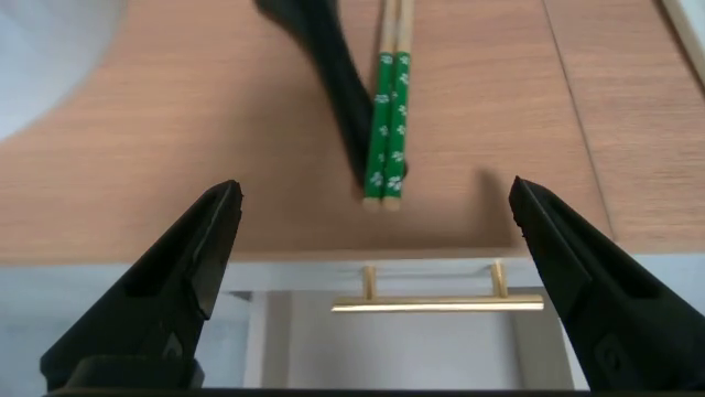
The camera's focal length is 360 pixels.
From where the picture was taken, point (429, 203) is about 17.4 cm away.
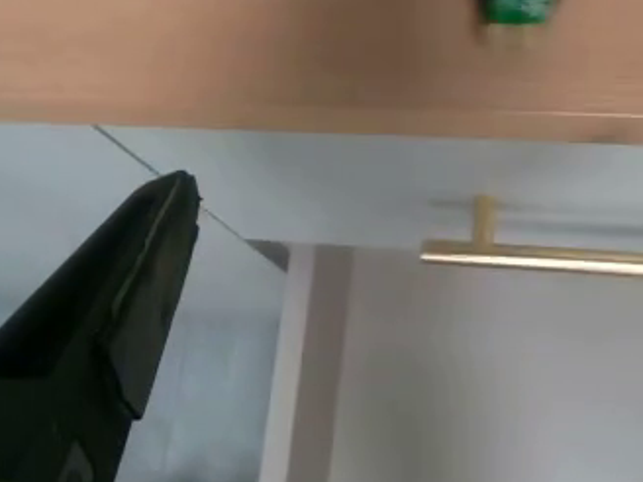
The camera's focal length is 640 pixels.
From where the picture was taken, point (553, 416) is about 55.5 cm away.
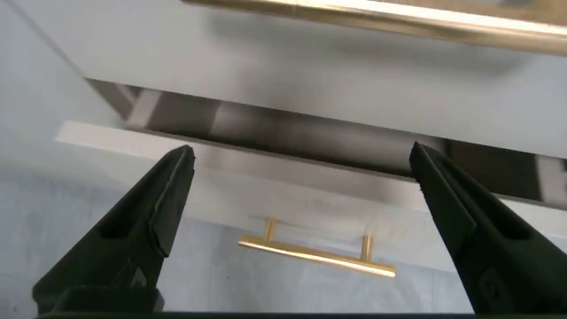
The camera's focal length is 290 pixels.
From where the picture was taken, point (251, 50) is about 17.1 cm away.
